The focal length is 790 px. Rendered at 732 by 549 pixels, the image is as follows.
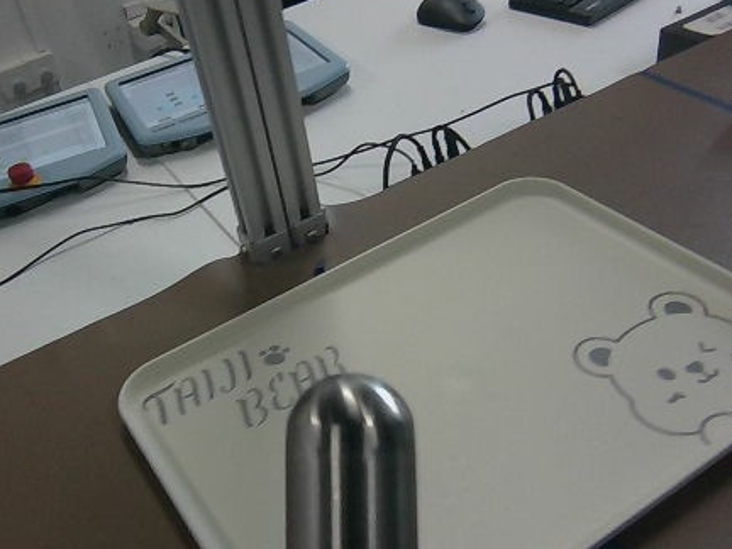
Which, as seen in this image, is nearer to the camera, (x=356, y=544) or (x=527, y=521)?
(x=356, y=544)

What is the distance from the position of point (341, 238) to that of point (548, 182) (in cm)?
17.0

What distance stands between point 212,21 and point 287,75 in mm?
67

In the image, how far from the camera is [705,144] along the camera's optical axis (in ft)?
2.21

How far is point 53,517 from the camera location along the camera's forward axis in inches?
17.55

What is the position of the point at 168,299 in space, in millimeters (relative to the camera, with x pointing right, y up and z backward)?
(-150, -19, -589)

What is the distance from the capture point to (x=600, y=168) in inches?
26.13

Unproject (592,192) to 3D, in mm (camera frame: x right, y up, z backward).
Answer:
(177, 65, -640)

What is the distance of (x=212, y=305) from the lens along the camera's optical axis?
57.5cm

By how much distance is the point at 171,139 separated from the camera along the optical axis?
3.200 ft

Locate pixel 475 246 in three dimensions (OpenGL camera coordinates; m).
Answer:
(0.081, 0.021, -0.600)

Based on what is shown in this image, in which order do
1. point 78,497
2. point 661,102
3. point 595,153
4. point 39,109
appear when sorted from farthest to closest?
point 39,109 → point 661,102 → point 595,153 → point 78,497

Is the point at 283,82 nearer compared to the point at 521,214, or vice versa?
the point at 283,82

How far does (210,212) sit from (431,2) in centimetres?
54.1

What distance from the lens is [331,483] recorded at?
115 millimetres

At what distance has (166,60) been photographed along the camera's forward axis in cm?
115.3

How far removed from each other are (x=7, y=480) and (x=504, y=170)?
17.73 inches

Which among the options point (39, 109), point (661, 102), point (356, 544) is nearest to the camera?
point (356, 544)

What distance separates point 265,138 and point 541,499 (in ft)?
0.98

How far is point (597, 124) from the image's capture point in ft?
2.35

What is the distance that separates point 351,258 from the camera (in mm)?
601

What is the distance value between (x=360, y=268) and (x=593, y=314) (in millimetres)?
166
